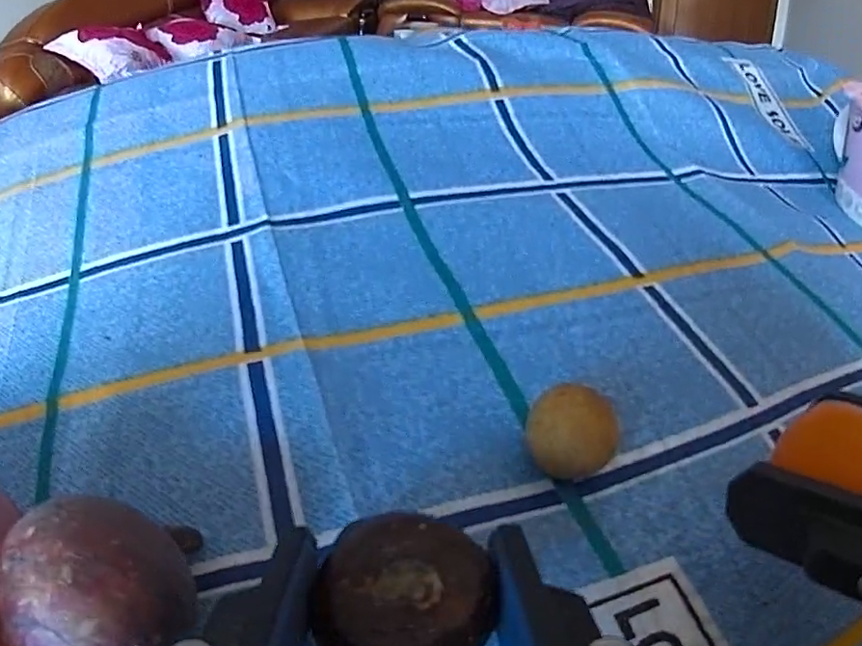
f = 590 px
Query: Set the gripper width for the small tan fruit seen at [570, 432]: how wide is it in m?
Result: 0.027 m
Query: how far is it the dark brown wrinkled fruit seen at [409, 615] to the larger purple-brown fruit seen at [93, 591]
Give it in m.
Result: 0.060 m
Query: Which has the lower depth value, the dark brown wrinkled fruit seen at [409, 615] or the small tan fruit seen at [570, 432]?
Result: the dark brown wrinkled fruit
